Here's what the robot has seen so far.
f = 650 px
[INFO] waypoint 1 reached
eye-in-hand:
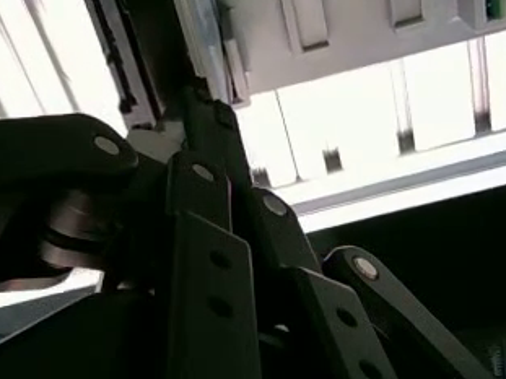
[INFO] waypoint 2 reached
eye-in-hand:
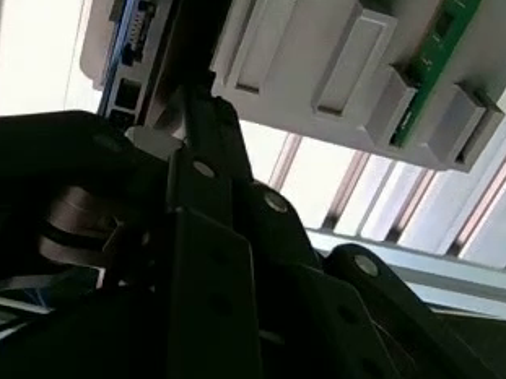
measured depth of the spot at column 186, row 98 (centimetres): 15.1
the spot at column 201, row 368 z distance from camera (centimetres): 7.4
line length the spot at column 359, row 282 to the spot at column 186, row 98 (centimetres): 6.0
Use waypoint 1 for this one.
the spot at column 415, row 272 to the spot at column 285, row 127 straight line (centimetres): 97.4
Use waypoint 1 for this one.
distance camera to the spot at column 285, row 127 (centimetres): 34.9
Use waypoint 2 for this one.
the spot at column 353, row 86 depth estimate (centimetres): 32.0
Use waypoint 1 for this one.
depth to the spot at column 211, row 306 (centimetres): 8.6
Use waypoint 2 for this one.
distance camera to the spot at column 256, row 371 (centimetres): 7.8
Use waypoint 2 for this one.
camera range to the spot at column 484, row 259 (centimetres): 41.0
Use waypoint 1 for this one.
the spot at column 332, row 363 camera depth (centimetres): 8.5
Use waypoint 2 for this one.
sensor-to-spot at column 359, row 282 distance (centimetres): 12.0
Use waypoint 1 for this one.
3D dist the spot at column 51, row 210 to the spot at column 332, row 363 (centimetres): 5.1
